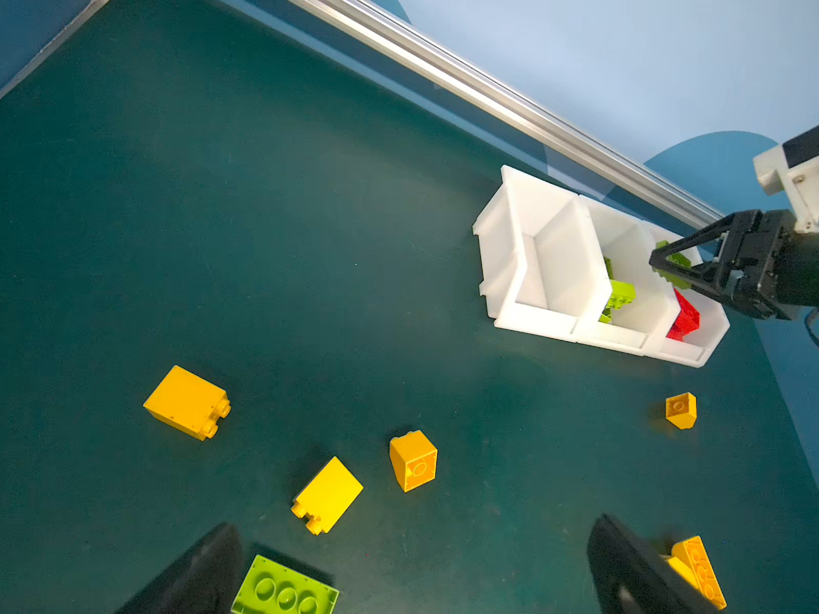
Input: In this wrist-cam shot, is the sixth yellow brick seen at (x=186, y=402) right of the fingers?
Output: no
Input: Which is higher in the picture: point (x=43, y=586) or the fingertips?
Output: The fingertips are higher in the picture.
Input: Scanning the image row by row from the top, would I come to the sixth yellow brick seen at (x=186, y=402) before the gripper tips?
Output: Yes.
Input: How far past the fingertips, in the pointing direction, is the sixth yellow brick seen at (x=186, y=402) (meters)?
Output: Ignoring sideways offset, the sixth yellow brick seen at (x=186, y=402) is ahead of the fingertips along the gripper's axis by 0.120 m.
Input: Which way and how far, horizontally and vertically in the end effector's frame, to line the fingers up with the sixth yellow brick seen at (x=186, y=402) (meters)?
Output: The alignment correction needed for the sixth yellow brick seen at (x=186, y=402) in the gripper's own frame is 0.152 m left and 0.063 m down.
